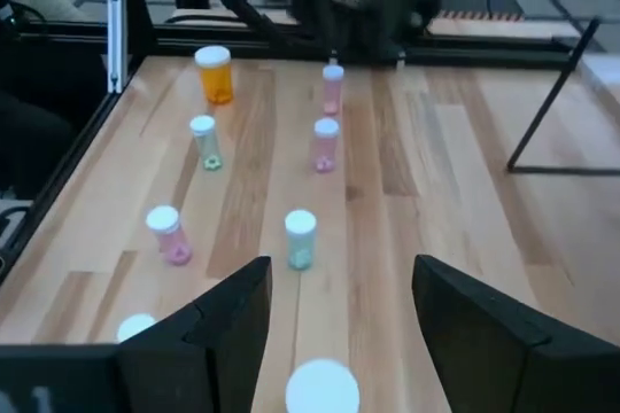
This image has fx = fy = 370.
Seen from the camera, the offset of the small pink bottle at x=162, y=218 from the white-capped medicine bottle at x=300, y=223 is 4.6 in left, 0.2 in up and 0.0 in back.
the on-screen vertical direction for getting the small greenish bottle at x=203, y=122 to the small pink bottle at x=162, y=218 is down
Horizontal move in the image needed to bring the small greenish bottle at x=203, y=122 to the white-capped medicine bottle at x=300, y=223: right.
